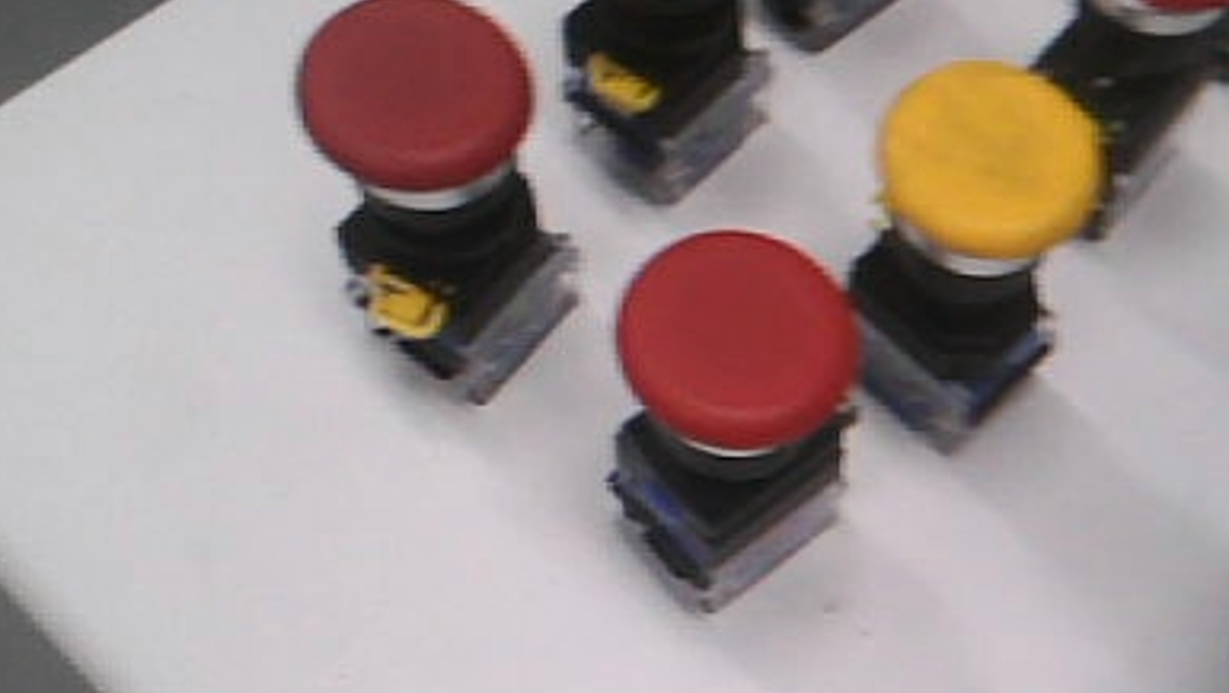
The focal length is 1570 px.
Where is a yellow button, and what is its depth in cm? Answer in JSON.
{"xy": [987, 154], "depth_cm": 26.3}
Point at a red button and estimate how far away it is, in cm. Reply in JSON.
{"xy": [413, 84], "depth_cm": 25.7}
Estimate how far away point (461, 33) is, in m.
0.26
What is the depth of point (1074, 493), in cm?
32.4
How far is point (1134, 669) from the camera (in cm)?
31.1
